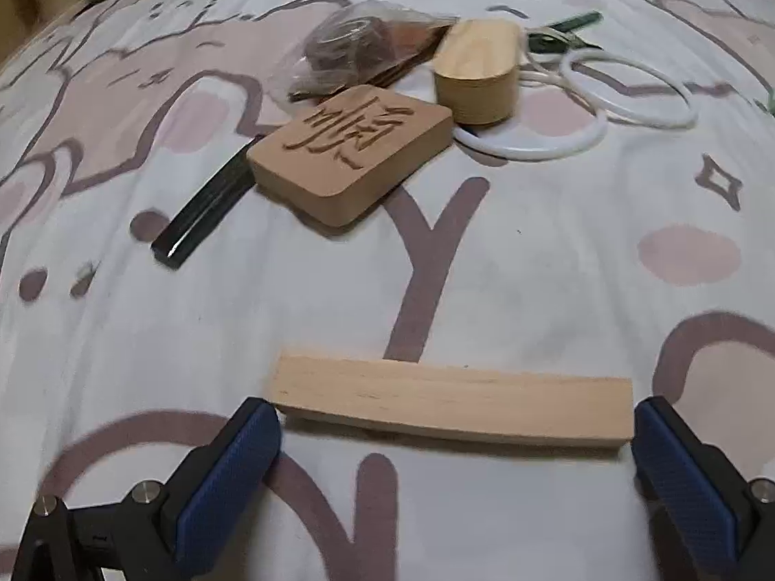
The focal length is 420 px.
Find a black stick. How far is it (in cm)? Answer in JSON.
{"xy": [202, 212], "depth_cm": 15.5}
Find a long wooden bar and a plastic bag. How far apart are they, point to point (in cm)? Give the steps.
Long wooden bar: at (453, 401), depth ≈ 10.3 cm
Plastic bag: at (363, 44), depth ≈ 18.5 cm
Difference across the image ≈ 15.5 cm
Depth difference = 18.5 − 10.3 = 8.2 cm
Distance = √(difference across the image² + depth difference²) = √(15.5² + 8.2²) = 17.5 cm
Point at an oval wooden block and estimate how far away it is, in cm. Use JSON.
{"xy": [477, 68], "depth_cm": 17.3}
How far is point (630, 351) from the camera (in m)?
0.120
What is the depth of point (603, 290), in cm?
13.3
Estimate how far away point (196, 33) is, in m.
0.289
